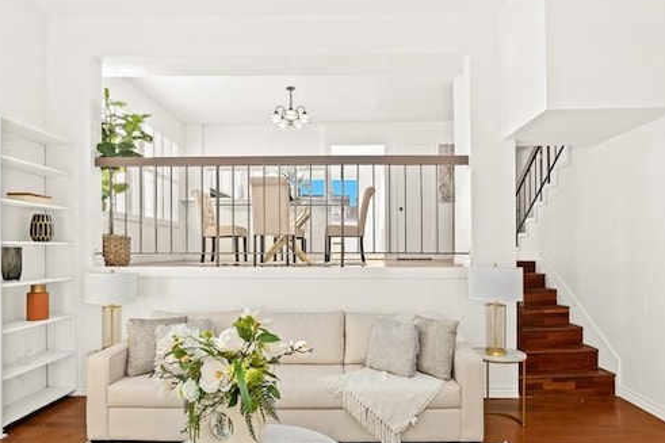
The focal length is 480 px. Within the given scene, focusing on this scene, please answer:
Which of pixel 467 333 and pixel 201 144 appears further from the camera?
pixel 201 144

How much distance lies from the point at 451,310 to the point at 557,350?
1.30 meters

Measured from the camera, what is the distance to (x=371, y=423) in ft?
10.4

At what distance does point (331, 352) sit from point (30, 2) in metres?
4.19

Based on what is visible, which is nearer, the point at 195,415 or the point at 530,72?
the point at 195,415

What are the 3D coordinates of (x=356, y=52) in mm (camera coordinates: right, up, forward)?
(238, 1630, 4711)

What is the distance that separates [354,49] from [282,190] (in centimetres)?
163

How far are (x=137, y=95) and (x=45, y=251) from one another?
345 centimetres

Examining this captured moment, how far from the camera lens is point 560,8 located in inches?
143

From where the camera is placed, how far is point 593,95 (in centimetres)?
364

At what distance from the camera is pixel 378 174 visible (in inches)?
384

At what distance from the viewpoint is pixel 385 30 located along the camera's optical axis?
4.73m

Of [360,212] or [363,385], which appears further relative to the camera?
[360,212]

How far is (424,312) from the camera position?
4360 mm

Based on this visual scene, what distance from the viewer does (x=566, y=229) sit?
550 centimetres

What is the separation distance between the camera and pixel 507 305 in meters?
4.39

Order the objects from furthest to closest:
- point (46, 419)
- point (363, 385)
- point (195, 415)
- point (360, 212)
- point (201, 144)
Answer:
point (201, 144)
point (360, 212)
point (46, 419)
point (363, 385)
point (195, 415)

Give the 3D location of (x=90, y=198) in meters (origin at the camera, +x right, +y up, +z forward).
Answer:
(-2.34, 0.22, 4.66)

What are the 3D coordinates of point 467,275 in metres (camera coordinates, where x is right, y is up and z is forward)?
(1.21, -0.49, 4.23)

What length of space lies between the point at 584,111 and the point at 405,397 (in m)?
2.56

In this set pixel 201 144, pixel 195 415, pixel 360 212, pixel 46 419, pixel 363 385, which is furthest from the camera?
pixel 201 144

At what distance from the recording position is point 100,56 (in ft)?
15.8

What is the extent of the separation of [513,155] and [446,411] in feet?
8.41
